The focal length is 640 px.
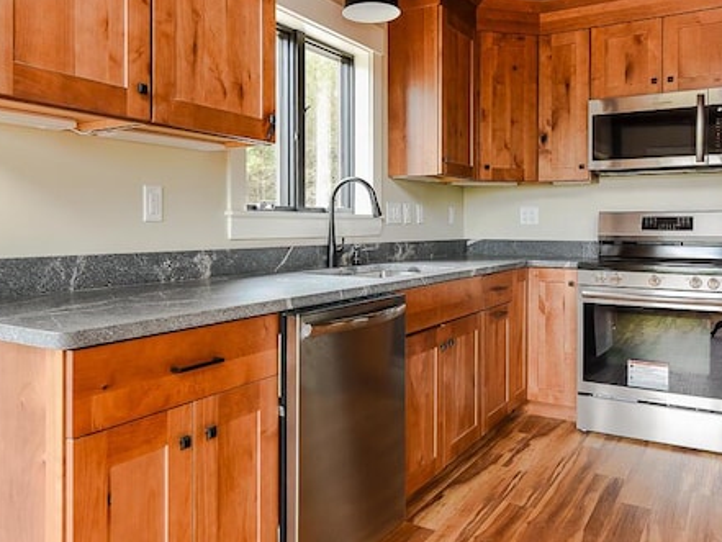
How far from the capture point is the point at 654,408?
10.7 feet

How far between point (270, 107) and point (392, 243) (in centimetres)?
150

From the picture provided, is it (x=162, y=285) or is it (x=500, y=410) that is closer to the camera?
(x=162, y=285)

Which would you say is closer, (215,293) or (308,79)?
(215,293)

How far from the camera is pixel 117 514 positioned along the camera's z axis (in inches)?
50.4

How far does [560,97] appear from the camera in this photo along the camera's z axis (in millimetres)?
3828

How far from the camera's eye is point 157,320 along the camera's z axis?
134cm

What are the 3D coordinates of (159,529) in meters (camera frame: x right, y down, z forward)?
(-0.44, 0.56, 1.38)

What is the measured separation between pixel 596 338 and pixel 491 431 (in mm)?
749

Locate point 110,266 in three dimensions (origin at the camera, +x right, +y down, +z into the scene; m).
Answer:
(-0.77, -0.02, 1.94)

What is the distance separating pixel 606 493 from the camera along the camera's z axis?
2.66 metres

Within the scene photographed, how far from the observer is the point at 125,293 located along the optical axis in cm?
178

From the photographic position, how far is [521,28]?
382cm

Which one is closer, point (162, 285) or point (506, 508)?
point (162, 285)

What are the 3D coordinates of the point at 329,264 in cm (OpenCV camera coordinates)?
(-14, -3, 278)

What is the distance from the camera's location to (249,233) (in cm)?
247

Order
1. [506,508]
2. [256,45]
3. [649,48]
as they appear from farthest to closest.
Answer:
1. [649,48]
2. [506,508]
3. [256,45]

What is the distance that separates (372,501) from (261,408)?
649 mm

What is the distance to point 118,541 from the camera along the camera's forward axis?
1286 mm

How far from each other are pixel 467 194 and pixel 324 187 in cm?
156

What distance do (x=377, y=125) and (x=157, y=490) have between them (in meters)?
2.36

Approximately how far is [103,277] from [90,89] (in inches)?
25.4

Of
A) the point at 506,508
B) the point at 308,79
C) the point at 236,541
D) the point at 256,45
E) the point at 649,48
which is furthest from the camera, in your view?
the point at 649,48
